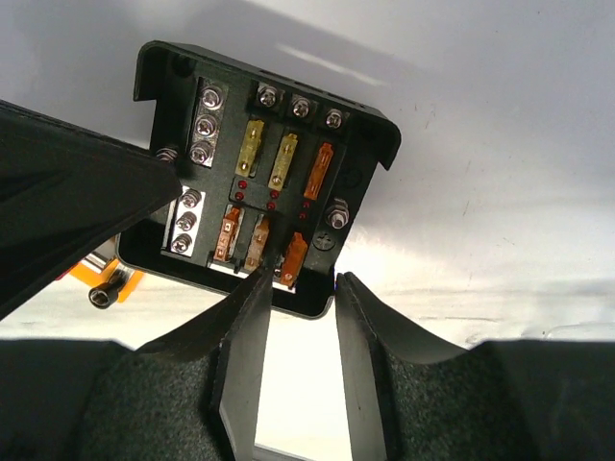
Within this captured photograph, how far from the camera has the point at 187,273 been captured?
0.154m

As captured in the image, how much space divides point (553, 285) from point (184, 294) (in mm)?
186

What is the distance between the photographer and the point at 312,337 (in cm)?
20.5

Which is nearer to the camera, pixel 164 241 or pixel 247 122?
pixel 247 122

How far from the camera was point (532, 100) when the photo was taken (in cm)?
14.7

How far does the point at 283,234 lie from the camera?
0.150 meters

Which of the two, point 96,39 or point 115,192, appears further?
point 96,39

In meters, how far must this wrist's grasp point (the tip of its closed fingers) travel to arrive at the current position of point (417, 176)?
0.069

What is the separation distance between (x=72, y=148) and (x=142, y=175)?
2.0cm

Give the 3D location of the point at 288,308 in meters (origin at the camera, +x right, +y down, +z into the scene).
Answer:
(-0.009, 0.031, 0.157)

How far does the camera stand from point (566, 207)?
16.6cm

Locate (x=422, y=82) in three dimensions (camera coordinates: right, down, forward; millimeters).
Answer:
(44, -59, 147)

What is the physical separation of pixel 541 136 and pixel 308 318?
122mm

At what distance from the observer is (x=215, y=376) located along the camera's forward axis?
2.36 inches

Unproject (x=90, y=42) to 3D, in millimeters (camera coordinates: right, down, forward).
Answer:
(-85, -74, 145)

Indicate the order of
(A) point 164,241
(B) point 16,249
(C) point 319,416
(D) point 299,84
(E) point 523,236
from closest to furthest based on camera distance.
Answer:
(B) point 16,249 → (D) point 299,84 → (A) point 164,241 → (E) point 523,236 → (C) point 319,416

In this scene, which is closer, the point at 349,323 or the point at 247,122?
the point at 349,323

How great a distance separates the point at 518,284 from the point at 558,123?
0.077 m

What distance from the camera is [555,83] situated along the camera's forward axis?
0.144m

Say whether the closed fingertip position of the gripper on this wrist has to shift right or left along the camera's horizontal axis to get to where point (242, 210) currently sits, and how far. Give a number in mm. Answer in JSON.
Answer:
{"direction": "left", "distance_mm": 20}

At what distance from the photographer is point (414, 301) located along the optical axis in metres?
0.191

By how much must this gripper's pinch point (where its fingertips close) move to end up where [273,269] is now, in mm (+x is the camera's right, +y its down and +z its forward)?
(-9, -3, 4)

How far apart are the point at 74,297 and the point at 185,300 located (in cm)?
6.2

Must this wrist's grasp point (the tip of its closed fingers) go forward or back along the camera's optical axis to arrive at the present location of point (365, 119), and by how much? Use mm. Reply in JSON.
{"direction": "back", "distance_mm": 18}

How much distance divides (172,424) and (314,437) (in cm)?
22.0

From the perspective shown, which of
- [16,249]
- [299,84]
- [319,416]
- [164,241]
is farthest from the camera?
[319,416]

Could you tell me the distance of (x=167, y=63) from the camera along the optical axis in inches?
4.92
